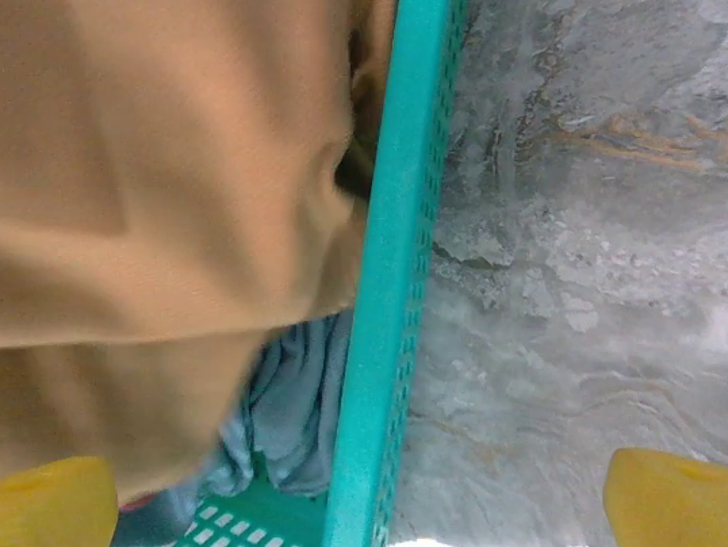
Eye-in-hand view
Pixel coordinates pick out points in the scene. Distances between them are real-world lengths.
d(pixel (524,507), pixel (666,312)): 9.4 centimetres
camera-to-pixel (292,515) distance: 25.5 centimetres
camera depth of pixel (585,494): 20.2 centimetres
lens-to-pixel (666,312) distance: 19.2 centimetres
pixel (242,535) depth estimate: 24.6 centimetres
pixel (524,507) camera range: 21.2 centimetres
